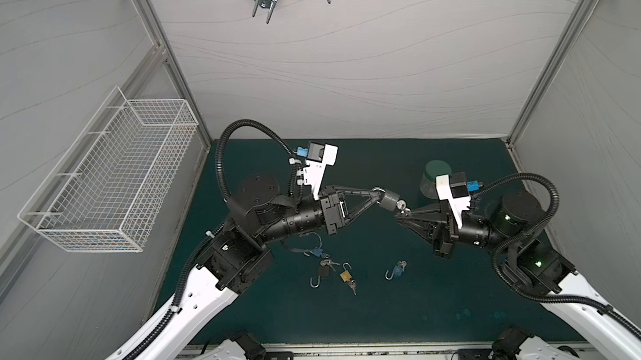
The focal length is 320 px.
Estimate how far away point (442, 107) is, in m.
1.159
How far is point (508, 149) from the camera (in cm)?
124.5
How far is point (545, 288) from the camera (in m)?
0.482
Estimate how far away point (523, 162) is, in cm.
123.8
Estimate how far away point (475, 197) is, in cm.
52.1
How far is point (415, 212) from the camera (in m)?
0.575
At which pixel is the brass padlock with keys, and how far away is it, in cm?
(346, 276), 89.2 cm
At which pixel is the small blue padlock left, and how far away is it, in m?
(317, 252), 0.940 m
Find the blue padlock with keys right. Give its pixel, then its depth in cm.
(398, 269), 90.3 cm
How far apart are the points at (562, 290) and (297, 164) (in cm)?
44.5
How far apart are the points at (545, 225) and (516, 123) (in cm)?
85.7
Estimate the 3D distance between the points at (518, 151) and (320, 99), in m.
0.814
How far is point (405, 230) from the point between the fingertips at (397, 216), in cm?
2.9
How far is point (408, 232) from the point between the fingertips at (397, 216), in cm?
3.6
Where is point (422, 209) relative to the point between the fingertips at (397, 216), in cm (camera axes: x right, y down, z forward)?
4.3, -1.5, -1.5
